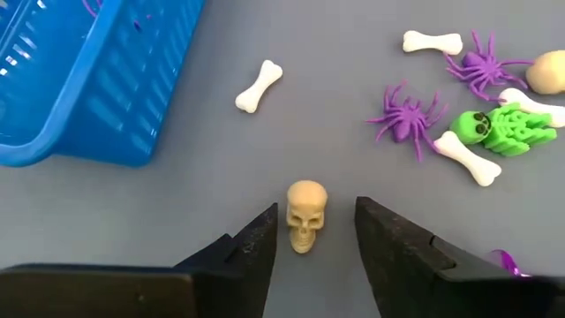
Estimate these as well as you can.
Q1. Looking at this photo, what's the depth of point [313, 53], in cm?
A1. About 12.9 cm.

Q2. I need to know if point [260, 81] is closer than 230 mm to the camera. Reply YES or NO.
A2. YES.

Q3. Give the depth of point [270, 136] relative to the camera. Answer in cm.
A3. About 11.9 cm.

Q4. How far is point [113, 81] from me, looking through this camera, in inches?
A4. About 2.9 in.

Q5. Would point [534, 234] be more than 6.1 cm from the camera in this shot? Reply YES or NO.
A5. YES.

